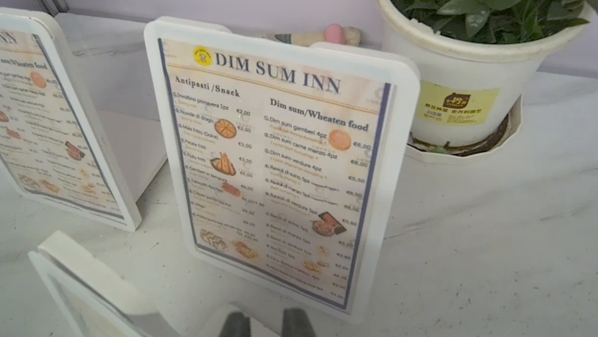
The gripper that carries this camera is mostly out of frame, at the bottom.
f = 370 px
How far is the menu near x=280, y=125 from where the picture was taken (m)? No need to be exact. 0.23 m
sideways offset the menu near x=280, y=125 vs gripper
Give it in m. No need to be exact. 0.01 m right
